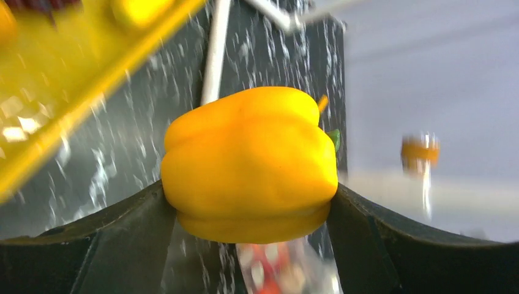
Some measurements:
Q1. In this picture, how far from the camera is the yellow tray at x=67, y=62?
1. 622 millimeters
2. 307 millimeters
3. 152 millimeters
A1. 2. 307 millimeters

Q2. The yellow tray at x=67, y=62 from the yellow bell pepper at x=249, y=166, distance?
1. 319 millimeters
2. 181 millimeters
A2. 1. 319 millimeters

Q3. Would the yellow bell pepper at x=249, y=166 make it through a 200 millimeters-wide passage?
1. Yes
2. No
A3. 1. Yes

